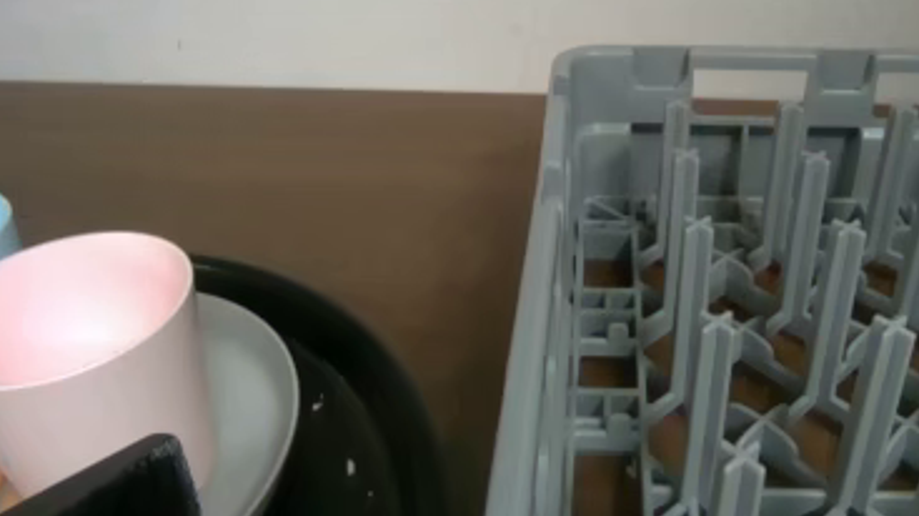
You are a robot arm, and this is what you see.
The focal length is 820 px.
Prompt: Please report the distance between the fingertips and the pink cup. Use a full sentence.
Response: Distance from the claw tips to the pink cup is estimated at 0.261 m.

